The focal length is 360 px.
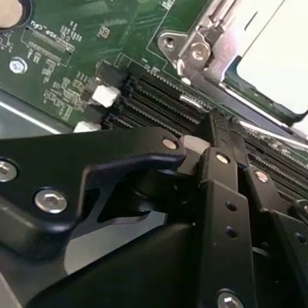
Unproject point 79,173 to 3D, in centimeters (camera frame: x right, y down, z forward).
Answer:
(-1.7, 0.4, 8.3)

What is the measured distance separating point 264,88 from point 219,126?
0.087 ft

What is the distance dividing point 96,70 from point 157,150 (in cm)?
7.4

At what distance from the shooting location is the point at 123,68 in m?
0.161

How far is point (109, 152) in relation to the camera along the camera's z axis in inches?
3.75

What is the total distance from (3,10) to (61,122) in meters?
0.055

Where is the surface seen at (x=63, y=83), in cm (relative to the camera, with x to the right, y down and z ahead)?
(-4.1, -3.3, 17.0)

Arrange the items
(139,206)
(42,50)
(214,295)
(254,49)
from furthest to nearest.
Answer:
1. (42,50)
2. (254,49)
3. (139,206)
4. (214,295)

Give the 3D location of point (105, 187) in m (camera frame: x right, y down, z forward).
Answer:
(-0.013, 0.009, 0.094)

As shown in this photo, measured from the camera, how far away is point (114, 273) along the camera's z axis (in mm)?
68

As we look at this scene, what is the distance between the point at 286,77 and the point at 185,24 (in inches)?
1.89

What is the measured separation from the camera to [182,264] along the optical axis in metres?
0.076

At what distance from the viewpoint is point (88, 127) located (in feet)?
0.523

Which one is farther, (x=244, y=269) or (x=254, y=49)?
(x=254, y=49)

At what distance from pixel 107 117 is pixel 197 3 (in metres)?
0.061

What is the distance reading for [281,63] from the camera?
14.1 cm

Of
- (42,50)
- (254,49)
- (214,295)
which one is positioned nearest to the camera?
(214,295)

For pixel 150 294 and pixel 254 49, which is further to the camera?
pixel 254 49

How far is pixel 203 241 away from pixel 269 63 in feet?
0.311

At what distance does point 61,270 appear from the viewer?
0.072m

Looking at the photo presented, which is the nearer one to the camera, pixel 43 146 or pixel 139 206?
pixel 43 146

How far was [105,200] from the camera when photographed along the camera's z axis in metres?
0.098

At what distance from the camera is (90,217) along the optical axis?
94 millimetres
